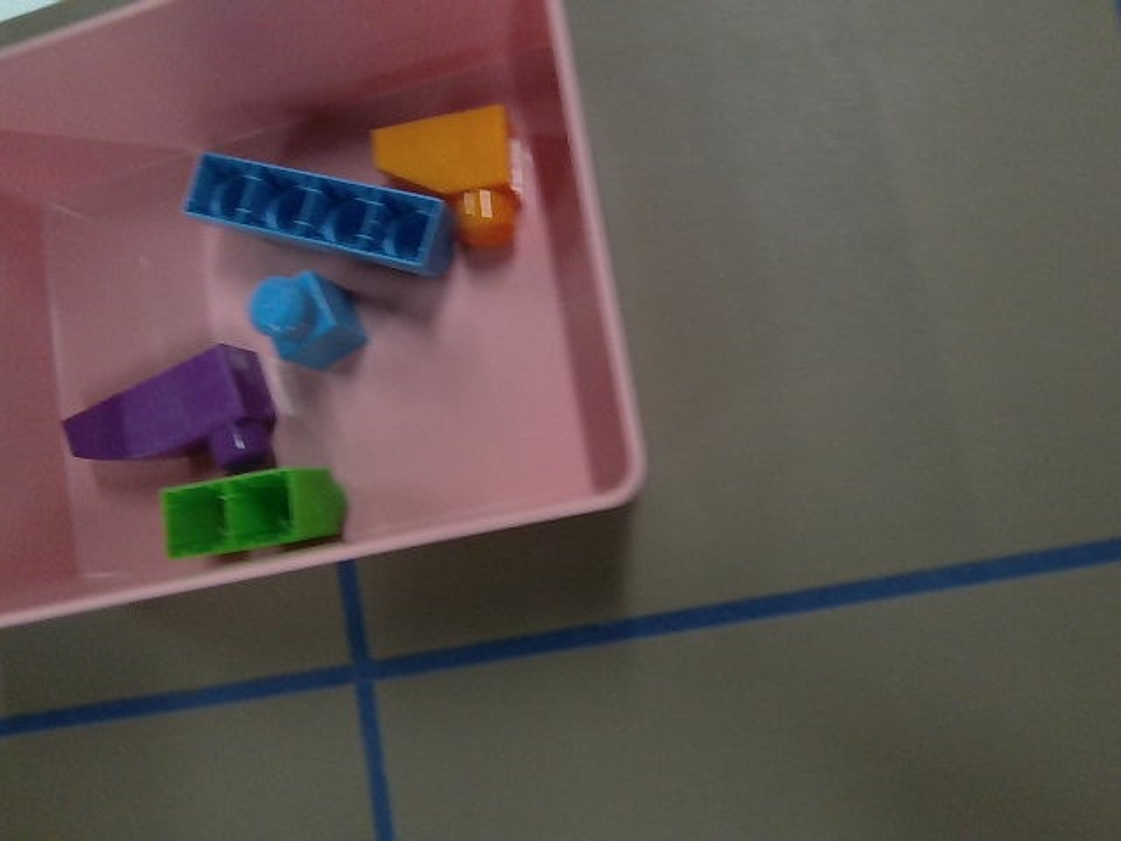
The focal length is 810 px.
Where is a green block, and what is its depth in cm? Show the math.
Location: (277, 507)
Endpoints: (248, 473), (259, 545)
Size in the image = sqrt((259 - 248)**2 + (545 - 473)**2) = 73 px
Physical size ~ 3.3 cm
Depth = focal length * physical size / size in the image = 810 * 3.3 / 73 = 36.6 cm
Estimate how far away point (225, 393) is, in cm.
37.7
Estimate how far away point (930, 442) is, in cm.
35.0
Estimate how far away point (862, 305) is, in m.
0.361
